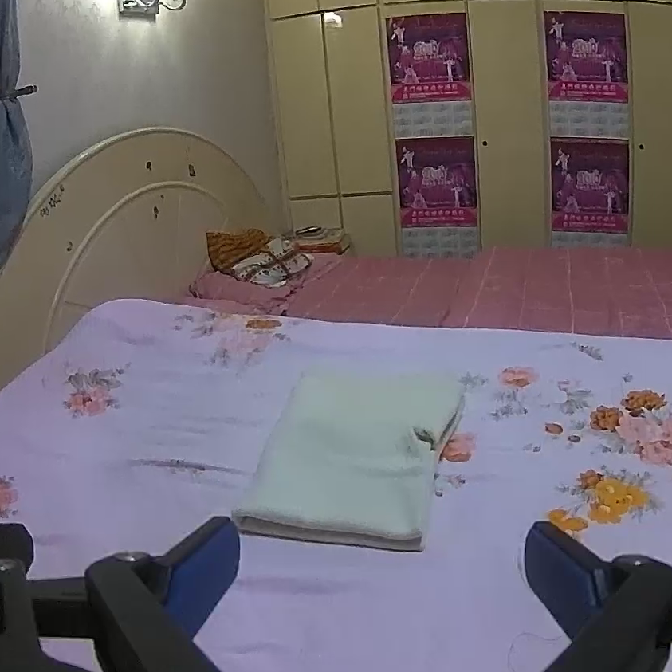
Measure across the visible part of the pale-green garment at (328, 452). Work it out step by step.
Physical size ≈ 18.5 cm
Endpoints: (266, 446), (437, 465)
Size in pixels = √((437 − 266)² + (465 − 446)²) = 172 px
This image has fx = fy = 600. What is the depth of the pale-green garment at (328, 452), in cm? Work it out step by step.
Distance = focal length × physical size ÷ size in pixels = 600 × 18.5 ÷ 172 = 64.5 cm
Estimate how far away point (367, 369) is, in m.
0.817
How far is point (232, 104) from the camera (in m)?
2.301
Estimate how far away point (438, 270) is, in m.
2.249
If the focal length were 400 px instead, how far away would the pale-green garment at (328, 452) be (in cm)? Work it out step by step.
Distance = focal length × physical size ÷ size in pixels = 400 × 18.5 ÷ 172 = 43.0 cm
